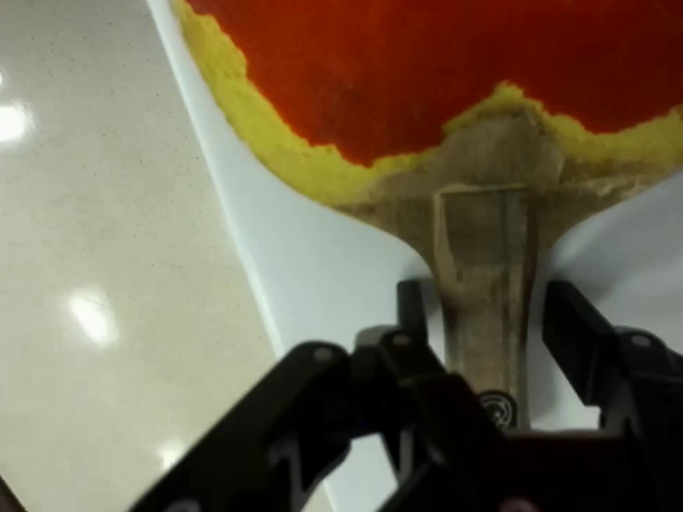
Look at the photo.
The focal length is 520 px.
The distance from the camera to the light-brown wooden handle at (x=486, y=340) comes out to 146 mm.
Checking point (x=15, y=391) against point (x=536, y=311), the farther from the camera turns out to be point (x=15, y=391).
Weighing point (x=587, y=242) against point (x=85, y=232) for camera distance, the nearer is point (x=587, y=242).
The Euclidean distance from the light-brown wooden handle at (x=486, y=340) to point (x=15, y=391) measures 1588 mm.
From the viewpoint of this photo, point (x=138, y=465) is 1476 mm away.
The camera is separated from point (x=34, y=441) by 1495 mm.
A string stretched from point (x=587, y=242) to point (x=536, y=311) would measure 25 mm.
